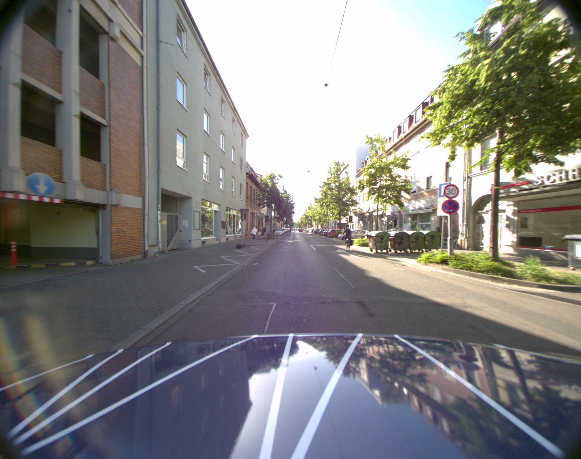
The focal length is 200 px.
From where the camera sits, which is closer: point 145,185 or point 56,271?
point 56,271

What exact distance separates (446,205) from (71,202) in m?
12.5

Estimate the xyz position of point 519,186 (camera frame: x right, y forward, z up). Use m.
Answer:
(11.34, 10.15, 2.26)

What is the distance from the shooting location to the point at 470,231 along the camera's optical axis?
575 inches

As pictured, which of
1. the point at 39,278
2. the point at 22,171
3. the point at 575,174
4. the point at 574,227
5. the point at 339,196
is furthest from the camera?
the point at 339,196

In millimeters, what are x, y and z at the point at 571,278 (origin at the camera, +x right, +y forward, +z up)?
(9045, 6603, -1526)

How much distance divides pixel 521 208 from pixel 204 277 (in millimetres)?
16748

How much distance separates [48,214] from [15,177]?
427 centimetres

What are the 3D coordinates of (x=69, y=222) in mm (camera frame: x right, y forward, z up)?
(-8257, 7593, 335)

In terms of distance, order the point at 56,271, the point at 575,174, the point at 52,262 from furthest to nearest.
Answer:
the point at 575,174 > the point at 52,262 > the point at 56,271

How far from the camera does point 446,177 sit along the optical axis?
55.9 ft

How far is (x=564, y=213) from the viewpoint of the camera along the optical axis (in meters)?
10.7

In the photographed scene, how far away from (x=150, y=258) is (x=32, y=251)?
3.75 meters

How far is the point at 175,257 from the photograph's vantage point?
10.1 metres

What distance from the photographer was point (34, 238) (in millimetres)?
7634

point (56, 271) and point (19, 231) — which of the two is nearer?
point (56, 271)

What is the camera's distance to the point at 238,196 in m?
22.9

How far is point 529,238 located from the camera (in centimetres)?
1152

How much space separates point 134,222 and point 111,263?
5.81 ft

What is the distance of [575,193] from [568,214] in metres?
3.83

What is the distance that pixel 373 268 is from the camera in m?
8.52

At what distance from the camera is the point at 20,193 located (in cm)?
469
